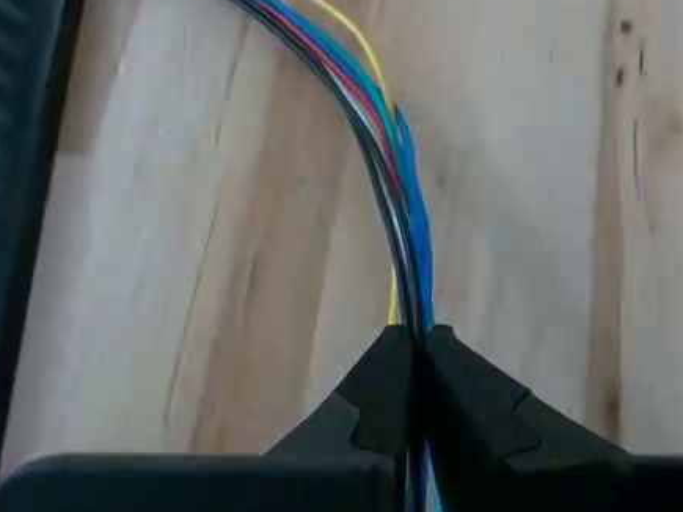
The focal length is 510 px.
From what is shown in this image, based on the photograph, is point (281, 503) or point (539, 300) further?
point (539, 300)

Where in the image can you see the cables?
(391, 148)

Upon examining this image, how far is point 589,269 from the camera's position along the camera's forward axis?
151 mm

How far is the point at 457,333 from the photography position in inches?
5.84

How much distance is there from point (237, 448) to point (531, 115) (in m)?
0.141

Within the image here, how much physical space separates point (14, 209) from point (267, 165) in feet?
0.268

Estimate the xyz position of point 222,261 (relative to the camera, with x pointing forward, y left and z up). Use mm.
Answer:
(162, 37, -2)

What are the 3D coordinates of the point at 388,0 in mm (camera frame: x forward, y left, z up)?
(190, -18, 95)

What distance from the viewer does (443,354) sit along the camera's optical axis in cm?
9.0

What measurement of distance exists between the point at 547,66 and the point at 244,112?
0.352ft

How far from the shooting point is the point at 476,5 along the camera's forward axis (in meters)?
0.186

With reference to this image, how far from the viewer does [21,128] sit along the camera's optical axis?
17.6 centimetres

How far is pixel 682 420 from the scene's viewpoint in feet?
0.445

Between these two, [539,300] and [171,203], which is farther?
[171,203]

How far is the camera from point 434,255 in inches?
6.17

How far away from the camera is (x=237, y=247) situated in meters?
0.163

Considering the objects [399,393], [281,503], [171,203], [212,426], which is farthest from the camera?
[171,203]

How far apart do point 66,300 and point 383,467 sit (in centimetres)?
15.6
